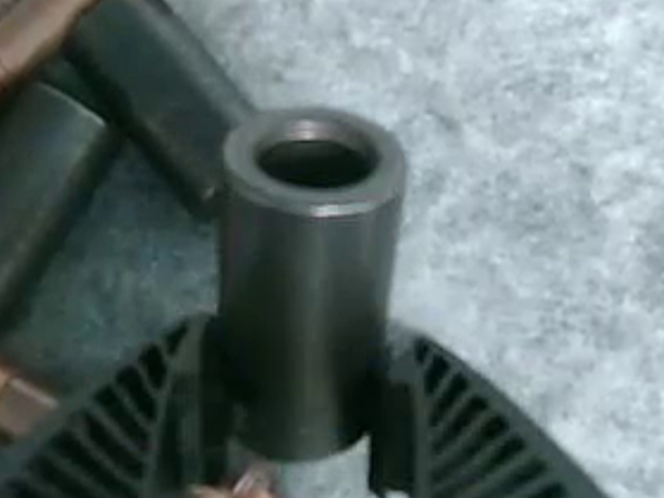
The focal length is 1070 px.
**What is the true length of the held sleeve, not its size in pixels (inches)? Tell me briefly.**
Around 1.6 inches long.

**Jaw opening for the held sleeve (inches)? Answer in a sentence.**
I'd estimate 0.7 inches.

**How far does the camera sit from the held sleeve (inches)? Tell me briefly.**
4.2 inches from the camera.

